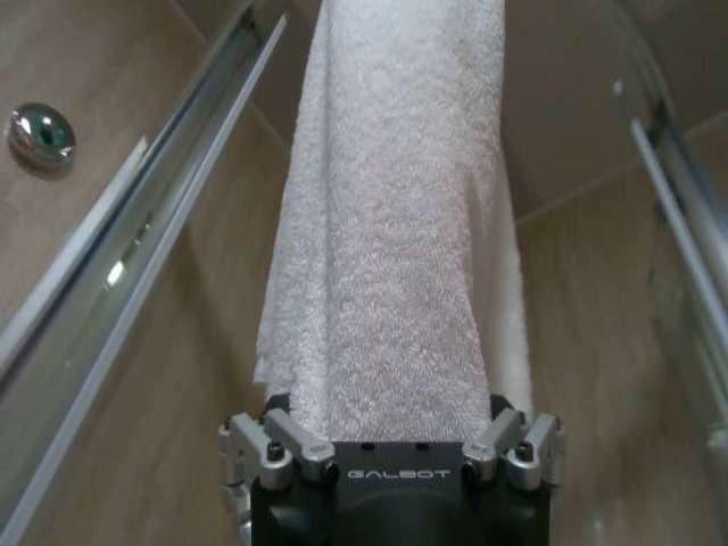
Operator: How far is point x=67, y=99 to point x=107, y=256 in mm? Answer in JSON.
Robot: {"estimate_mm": 596}
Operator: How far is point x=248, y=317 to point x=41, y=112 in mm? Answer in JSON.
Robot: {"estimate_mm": 477}
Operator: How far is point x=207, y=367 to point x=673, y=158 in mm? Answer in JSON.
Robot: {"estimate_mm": 857}
